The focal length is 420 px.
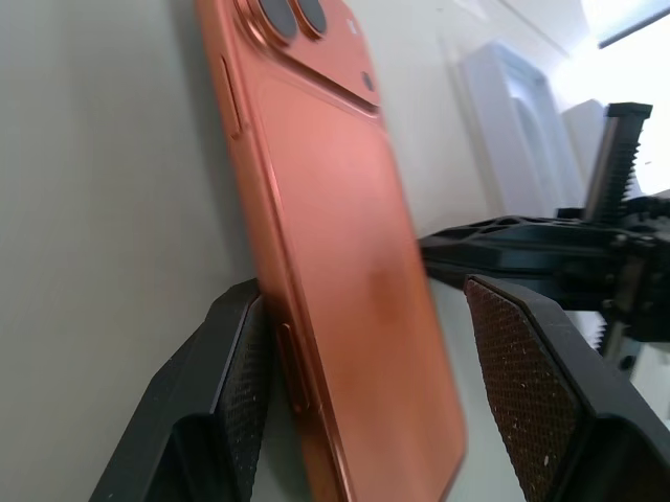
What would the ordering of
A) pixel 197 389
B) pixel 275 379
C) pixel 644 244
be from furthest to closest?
1. pixel 644 244
2. pixel 275 379
3. pixel 197 389

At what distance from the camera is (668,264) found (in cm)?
12.7

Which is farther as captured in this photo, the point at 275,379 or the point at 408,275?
the point at 408,275

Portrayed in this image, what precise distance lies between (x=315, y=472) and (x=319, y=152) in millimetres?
77

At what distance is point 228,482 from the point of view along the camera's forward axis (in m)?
0.065

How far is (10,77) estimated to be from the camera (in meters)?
0.076

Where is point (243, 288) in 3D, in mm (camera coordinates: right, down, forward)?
(-19, 8, 88)

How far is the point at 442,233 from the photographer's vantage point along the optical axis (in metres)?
0.156

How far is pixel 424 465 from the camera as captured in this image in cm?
11.8

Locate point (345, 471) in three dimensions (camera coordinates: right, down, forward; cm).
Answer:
(0.2, 4.7, 8.7)

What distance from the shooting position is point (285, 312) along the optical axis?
3.39 inches

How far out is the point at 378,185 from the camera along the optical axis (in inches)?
5.43

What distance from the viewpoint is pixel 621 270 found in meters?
0.143

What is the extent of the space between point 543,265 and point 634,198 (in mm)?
60

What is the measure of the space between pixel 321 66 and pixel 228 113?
4.4 centimetres

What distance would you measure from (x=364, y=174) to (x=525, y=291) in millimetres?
65

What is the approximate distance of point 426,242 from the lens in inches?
6.07

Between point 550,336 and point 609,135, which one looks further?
point 609,135

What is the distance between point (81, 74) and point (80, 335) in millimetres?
53

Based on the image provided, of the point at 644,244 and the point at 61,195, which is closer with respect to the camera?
the point at 61,195

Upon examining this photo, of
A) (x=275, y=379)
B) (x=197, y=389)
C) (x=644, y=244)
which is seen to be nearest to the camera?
(x=197, y=389)

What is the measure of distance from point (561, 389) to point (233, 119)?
0.262 feet

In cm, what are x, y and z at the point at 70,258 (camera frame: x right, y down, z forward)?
(-4.9, 0.1, 7.6)
